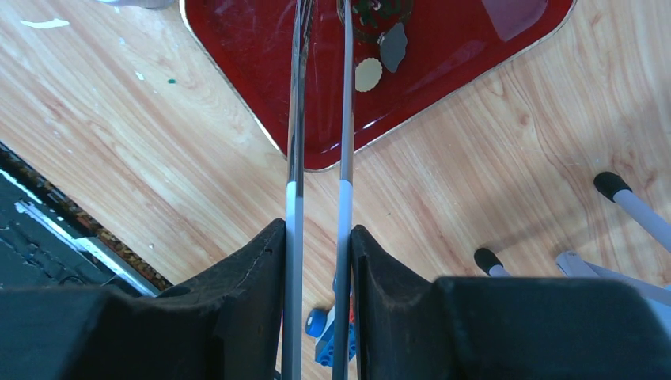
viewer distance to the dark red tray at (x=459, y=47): 258 millimetres
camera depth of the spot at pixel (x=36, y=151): 292 millimetres
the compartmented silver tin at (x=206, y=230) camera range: compartmented silver tin not found
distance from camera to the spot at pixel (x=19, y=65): 263 millimetres
